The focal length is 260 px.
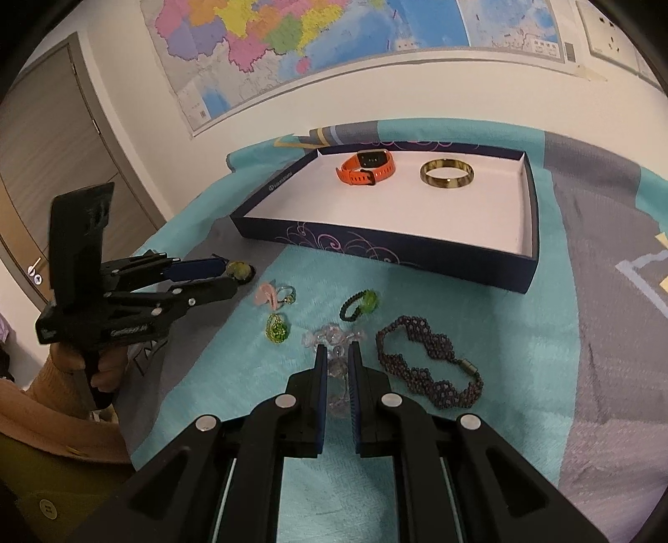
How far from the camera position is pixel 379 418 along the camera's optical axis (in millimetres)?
75

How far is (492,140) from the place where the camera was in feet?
0.84

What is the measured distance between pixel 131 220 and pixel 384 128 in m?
1.38

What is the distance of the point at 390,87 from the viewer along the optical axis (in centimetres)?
29.2

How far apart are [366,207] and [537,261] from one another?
17.3 centimetres

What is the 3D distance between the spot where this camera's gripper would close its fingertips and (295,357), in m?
0.04

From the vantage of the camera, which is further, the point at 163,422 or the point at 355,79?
the point at 355,79

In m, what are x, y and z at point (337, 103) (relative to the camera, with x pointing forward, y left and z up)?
(0.358, -0.004, 0.318)

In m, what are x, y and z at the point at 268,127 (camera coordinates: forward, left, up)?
(0.470, 0.149, 0.356)

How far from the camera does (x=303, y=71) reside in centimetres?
33.0

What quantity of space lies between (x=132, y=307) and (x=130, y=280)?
0.07m

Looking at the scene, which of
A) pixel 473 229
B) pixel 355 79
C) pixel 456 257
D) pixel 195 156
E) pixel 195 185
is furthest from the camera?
pixel 195 185

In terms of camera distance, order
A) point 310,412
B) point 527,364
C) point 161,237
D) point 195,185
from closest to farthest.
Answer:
point 310,412 < point 527,364 < point 161,237 < point 195,185

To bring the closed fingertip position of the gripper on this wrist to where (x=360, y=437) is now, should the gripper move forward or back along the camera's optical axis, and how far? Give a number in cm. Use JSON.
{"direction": "back", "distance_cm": 6.1}

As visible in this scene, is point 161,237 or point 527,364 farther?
point 161,237

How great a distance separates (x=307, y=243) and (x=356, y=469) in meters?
0.18

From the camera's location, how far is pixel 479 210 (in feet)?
0.65

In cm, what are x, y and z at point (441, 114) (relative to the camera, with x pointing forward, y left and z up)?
(28.6, -15.5, 25.4)

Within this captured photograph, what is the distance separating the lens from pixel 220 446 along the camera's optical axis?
61 millimetres

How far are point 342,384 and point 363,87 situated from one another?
16.34 inches

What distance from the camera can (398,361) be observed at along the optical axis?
0.14 metres

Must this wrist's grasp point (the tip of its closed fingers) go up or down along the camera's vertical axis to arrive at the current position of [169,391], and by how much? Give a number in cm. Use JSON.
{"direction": "down", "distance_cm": 5.0}

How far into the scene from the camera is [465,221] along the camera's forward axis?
0.19 meters

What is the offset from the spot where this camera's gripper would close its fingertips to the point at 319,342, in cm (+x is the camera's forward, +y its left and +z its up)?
(3.3, 1.2, 0.2)

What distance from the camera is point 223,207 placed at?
15.27 inches

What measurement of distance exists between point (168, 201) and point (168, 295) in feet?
4.50

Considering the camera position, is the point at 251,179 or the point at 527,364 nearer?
the point at 527,364
